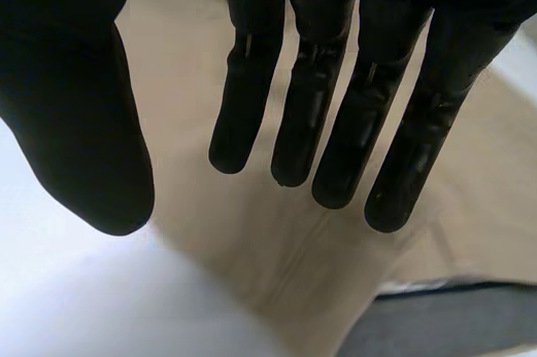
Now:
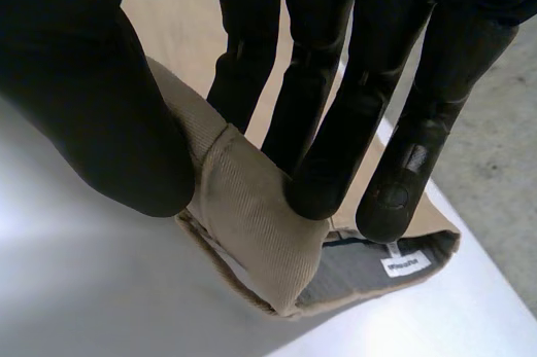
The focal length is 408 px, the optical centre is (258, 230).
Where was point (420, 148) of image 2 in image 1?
moved
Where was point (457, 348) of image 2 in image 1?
out of view
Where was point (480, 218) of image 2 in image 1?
out of view
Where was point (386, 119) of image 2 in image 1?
out of view
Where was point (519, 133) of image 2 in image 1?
out of view
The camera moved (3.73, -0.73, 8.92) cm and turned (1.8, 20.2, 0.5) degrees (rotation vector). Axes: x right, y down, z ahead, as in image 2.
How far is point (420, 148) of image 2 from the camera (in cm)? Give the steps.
Match in image 1: it moved, so can't triangulate
Estimated depth ≈ 11.5 cm
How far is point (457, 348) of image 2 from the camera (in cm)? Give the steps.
Match in image 1: out of view, so can't triangulate
Estimated depth ≈ 34.7 cm
